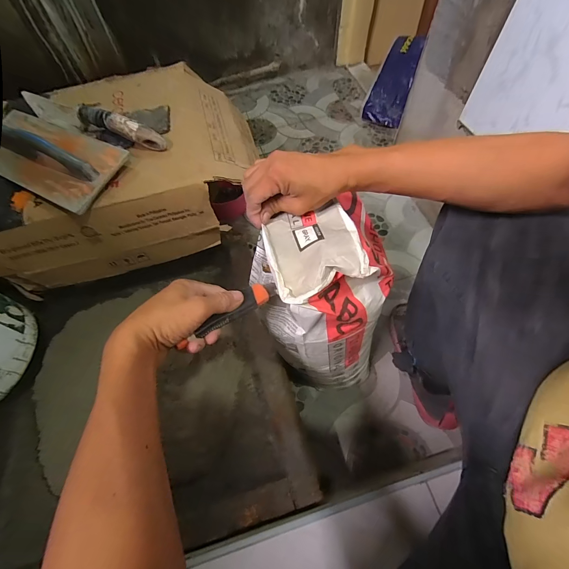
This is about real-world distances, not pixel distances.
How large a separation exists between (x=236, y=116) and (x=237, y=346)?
1.807ft

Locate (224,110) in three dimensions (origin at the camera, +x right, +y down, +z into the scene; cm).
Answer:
(-14.3, -40.9, 70.5)

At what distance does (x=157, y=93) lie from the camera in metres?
0.67

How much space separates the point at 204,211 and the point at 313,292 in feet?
1.12

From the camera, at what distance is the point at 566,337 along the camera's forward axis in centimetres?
33.2

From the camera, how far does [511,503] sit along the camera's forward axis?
0.27 metres

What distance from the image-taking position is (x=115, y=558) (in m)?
0.17

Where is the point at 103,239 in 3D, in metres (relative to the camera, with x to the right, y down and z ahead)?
(-0.345, -0.086, 0.572)

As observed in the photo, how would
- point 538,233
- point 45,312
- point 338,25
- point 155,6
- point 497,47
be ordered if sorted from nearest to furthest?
point 538,233
point 497,47
point 45,312
point 155,6
point 338,25

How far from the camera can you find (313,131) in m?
1.16

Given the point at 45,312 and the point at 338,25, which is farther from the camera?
the point at 338,25

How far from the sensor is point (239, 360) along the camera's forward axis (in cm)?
66.9

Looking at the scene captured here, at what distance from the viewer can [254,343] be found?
620 mm

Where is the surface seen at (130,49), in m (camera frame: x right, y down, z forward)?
(-0.576, -0.877, 1.118)

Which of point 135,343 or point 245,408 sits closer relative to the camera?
point 135,343

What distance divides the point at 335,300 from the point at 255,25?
127.8 centimetres

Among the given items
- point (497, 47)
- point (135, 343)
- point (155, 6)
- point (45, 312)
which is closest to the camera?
point (135, 343)

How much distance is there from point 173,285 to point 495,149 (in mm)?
370

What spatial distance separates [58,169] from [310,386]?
0.66 meters

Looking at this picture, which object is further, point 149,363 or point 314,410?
point 314,410

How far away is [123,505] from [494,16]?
3.042 ft

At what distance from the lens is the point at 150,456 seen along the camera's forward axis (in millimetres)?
216

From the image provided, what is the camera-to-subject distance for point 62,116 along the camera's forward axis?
0.62 metres
